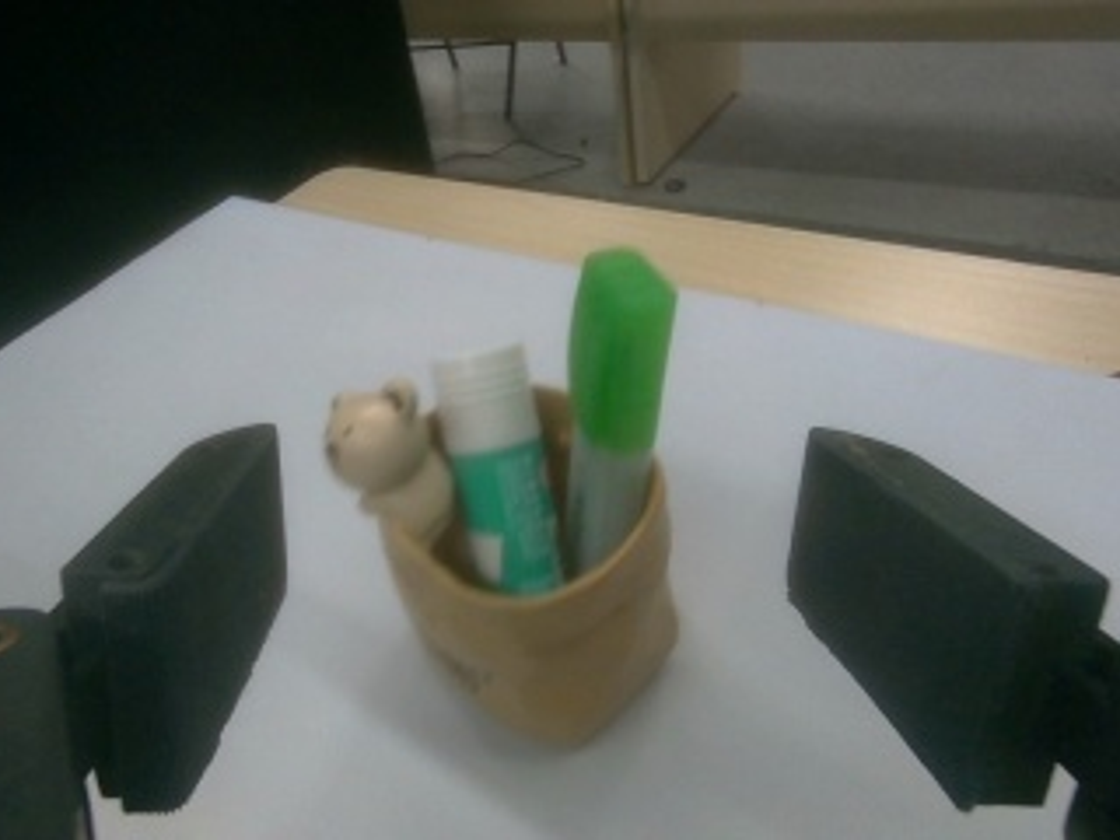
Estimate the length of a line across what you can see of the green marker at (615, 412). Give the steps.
True size ≈ 2.0 cm
Endpoints: (570, 406), (657, 418)
Size in the image = sqrt((657 - 570)^2 + (418 - 406)^2) = 88 px
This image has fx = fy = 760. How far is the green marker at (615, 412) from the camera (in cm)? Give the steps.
Depth = focal length * true size / size in the image = 760 * 2.0 / 88 = 17.3 cm
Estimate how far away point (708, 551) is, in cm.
25.7
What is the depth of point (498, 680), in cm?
19.5
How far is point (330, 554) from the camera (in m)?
0.29
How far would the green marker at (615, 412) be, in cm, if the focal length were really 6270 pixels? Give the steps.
Depth = focal length * true size / size in the image = 6270 * 2.0 / 88 = 142.5 cm
